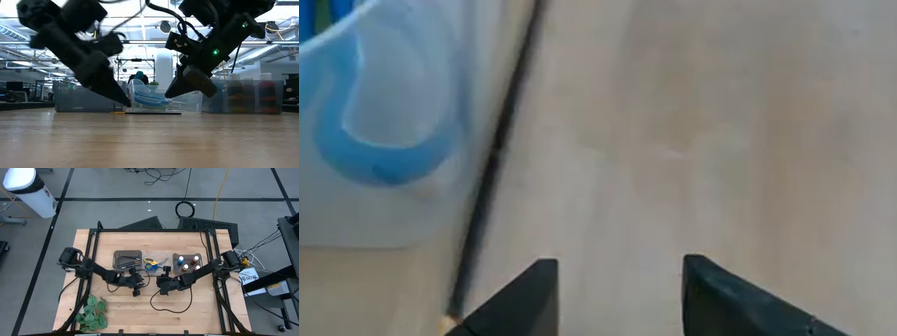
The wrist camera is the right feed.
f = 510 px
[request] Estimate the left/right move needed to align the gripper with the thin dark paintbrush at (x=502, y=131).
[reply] left 3.2cm
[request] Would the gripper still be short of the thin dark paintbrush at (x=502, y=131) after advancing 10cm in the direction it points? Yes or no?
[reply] no
